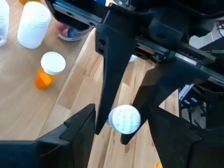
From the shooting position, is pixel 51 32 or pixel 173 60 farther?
pixel 51 32

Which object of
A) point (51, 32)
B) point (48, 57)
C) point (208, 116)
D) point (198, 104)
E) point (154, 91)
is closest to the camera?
point (154, 91)

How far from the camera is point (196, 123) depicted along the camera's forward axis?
243.0 cm

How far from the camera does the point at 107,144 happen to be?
1.326ft

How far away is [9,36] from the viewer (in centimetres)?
21.4

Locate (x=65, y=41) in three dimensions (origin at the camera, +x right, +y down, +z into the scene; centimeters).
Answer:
(-8.3, -7.6, 27.0)

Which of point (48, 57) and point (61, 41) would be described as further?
point (61, 41)

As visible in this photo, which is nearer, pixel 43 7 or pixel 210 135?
pixel 210 135

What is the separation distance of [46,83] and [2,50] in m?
0.073

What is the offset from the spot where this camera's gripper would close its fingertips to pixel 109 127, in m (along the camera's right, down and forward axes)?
(-0.015, 0.104, 0.320)

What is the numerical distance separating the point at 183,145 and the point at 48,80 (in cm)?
17.9

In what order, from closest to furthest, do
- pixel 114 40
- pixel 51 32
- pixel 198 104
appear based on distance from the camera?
pixel 114 40, pixel 51 32, pixel 198 104

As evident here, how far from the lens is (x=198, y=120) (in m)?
2.509

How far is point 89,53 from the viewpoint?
494 millimetres

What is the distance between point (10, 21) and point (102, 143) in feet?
1.083

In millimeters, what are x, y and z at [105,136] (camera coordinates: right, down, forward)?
(-17, 144, 411)

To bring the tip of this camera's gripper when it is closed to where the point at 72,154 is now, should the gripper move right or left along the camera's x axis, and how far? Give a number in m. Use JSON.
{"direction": "left", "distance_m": 0.024}

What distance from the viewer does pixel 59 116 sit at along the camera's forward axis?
1.183 feet

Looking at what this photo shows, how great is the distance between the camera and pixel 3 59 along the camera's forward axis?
19.8 centimetres

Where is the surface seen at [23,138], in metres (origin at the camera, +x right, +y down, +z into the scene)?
(-0.106, 0.066, 0.178)

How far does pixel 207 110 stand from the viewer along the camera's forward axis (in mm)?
2631

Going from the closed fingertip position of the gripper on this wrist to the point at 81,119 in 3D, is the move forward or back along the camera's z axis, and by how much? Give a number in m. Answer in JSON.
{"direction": "back", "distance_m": 0.031}

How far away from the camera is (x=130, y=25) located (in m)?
0.119

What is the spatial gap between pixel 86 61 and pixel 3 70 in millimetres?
291

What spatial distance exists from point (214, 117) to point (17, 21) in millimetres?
2916

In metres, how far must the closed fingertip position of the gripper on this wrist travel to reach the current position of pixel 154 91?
0.046
